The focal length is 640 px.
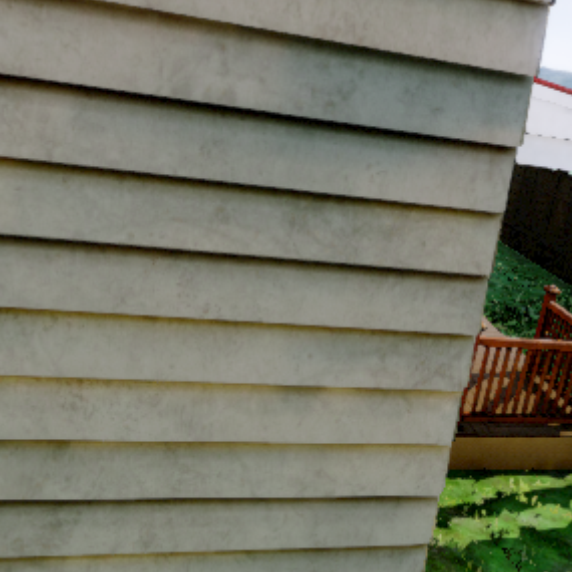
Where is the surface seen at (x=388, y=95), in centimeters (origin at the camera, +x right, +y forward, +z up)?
(36, 215, 66)

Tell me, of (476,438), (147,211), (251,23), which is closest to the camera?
(251,23)

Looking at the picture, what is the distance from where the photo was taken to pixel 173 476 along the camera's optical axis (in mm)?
2548

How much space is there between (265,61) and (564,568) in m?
4.46

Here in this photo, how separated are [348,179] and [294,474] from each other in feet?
3.95

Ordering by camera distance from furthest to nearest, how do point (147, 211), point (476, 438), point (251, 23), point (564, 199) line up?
point (564, 199) → point (476, 438) → point (147, 211) → point (251, 23)

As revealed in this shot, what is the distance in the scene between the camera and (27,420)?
239 centimetres

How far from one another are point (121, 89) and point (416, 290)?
1251 mm

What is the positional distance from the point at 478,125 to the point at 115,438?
174cm

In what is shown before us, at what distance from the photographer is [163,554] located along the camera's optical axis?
268 centimetres

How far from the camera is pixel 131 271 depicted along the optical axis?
88.7 inches

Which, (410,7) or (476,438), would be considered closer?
(410,7)

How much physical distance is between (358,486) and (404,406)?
1.29ft

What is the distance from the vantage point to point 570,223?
12.2 m

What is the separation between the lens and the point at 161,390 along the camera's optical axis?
2424 mm

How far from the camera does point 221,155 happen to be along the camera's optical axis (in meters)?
2.15

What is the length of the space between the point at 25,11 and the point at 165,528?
191cm

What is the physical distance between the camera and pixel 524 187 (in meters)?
14.1

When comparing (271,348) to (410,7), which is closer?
(410,7)

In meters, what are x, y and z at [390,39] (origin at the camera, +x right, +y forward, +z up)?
(0.35, 2.08, 0.83)

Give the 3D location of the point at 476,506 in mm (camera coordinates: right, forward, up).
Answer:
(1612, 5338, -1832)

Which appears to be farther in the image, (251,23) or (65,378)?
(65,378)

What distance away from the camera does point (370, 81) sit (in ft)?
6.97
